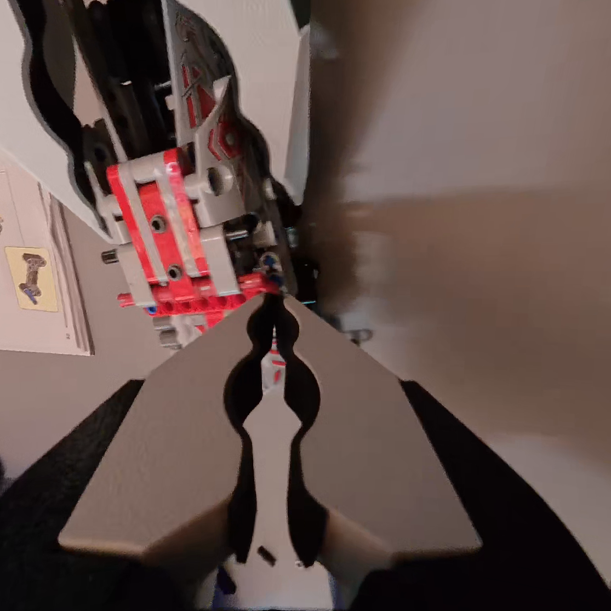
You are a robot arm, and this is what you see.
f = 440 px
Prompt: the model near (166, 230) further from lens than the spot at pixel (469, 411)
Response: no

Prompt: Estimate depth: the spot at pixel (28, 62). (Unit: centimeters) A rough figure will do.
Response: 11cm

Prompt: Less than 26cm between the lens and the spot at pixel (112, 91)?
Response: yes

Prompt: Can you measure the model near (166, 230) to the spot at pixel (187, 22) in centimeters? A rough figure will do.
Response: 6cm

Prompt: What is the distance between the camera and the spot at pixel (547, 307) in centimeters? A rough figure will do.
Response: 22cm

